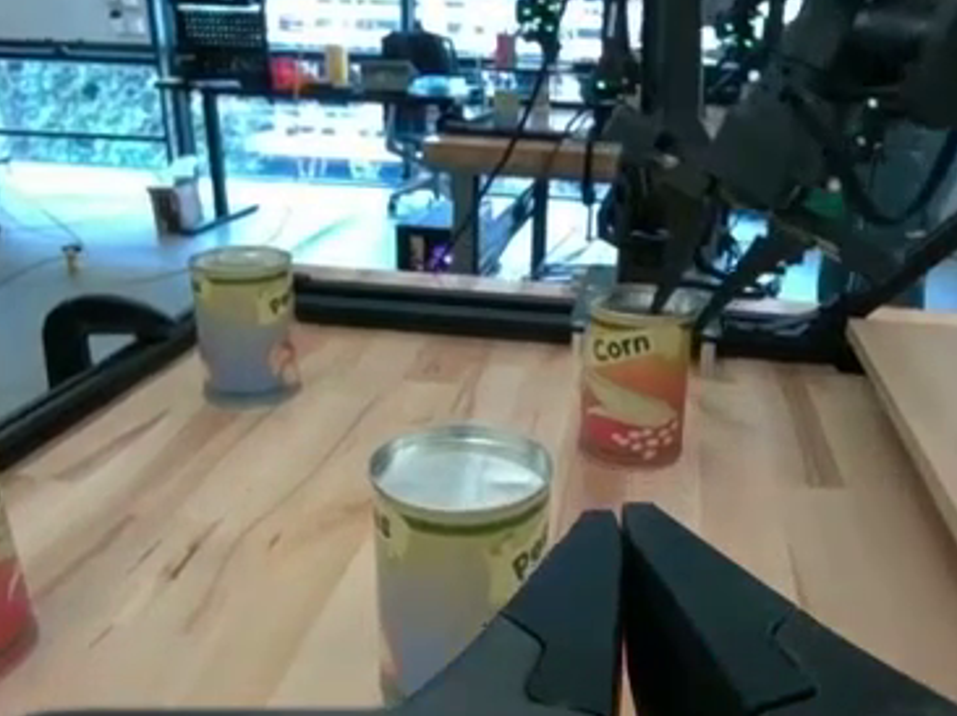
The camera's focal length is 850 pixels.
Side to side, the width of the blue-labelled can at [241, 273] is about 61 mm.
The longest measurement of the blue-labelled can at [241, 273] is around 103 mm.
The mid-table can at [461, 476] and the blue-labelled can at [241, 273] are 314 mm apart.
